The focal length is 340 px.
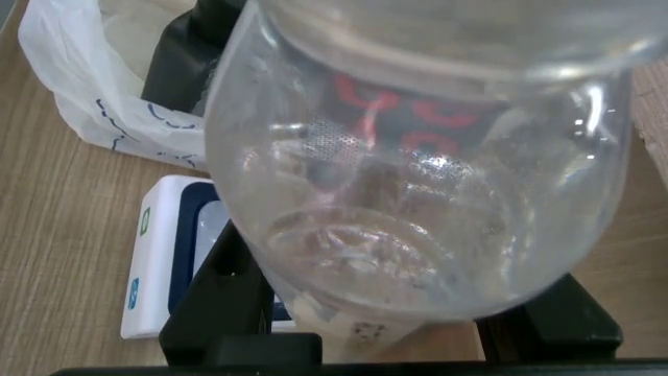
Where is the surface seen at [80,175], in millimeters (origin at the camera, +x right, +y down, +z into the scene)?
(-192, -8, 255)

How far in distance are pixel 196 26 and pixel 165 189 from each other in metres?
0.116

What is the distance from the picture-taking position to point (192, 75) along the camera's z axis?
0.788ft

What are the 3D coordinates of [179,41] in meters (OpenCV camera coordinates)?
(-0.105, -0.098, 0.228)

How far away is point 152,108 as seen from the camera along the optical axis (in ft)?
0.718

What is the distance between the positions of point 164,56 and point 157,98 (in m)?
0.038

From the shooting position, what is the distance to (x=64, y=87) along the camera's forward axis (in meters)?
0.230

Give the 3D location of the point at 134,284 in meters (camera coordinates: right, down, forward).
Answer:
(-0.137, 0.068, 0.232)

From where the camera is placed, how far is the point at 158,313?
0.696 feet

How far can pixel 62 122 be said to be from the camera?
26.0 centimetres

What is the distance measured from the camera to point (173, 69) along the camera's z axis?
0.239 metres

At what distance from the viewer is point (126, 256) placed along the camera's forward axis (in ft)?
0.831

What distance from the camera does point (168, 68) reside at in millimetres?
239

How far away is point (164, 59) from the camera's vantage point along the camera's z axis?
9.25 inches

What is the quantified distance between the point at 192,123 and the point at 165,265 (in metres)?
0.099
